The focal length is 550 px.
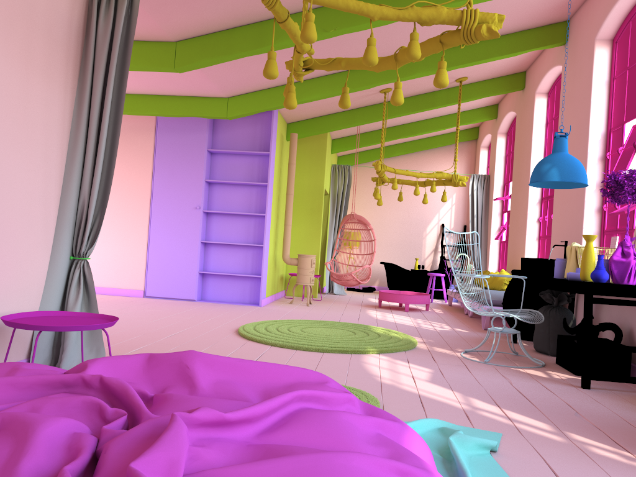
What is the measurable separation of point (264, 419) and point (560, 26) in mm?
7267

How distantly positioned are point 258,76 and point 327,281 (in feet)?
17.9

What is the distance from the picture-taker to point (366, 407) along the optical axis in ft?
7.50

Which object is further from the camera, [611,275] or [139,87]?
[139,87]

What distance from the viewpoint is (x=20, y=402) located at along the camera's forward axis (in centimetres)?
172

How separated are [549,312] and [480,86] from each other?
490 centimetres

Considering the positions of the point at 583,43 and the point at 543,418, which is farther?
the point at 583,43

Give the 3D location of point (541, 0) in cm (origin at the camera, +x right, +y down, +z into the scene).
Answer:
(258, -282, 635)

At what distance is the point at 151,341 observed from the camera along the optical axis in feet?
16.3

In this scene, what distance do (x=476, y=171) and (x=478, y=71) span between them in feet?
15.8

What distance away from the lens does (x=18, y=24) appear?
10.6ft

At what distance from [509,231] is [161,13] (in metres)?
6.86

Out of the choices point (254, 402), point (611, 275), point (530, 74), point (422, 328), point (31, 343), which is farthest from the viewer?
point (530, 74)

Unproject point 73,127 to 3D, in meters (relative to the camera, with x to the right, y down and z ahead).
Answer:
(-1.70, -0.82, 3.83)

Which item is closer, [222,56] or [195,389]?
[195,389]

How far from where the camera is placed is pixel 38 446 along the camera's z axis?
1305 millimetres

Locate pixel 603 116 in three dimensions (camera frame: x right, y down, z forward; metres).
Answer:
(3.23, -1.46, 6.24)

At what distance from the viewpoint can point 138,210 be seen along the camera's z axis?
8541 mm

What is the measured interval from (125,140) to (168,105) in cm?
132

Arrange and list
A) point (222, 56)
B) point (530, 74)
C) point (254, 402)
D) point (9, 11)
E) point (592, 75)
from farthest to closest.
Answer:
point (530, 74)
point (592, 75)
point (222, 56)
point (9, 11)
point (254, 402)

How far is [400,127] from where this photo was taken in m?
11.4

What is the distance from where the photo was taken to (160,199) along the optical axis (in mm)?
8485

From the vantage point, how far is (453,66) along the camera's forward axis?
731cm
